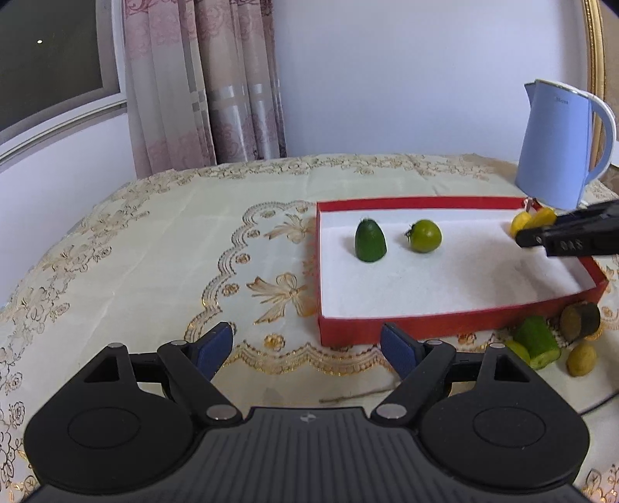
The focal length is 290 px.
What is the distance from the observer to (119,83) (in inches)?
26.86

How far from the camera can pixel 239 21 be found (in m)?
0.765

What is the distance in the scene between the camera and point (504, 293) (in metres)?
0.238

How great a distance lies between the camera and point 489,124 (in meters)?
0.939

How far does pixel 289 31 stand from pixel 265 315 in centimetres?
127.9

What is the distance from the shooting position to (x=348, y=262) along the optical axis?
0.981ft

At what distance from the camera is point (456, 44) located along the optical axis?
0.797 meters

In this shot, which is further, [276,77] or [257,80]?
[276,77]

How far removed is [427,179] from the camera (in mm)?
475

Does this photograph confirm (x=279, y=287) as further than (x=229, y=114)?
No

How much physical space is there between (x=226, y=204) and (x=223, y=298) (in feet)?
0.709

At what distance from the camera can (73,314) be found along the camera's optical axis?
256mm

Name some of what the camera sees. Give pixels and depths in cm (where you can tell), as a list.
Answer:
- tray (425, 327): 19.9 cm
- green chunk (537, 342): 16.1 cm
- small yellow fruit (581, 360)
- kettle (560, 147)

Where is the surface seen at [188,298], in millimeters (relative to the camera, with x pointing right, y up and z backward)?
(-121, -42, -274)

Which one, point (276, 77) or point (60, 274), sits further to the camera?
point (276, 77)

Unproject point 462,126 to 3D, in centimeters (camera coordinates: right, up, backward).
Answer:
(64.2, 54.4, -99.2)

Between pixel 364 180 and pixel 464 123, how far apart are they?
0.860 metres

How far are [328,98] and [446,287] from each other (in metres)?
1.131
